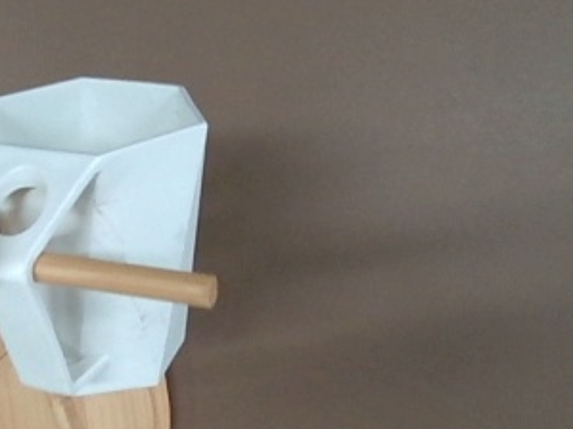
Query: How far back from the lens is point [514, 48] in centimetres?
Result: 52.9
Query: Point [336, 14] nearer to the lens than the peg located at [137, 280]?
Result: No
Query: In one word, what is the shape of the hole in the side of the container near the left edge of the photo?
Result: Round
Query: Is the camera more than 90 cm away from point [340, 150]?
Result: No
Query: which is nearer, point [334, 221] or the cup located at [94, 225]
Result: cup located at [94, 225]
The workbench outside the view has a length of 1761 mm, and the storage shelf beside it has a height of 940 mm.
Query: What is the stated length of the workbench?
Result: 1761 mm
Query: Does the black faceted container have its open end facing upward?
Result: It faces upward, but the container is white.
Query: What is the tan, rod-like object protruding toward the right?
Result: A wooden peg
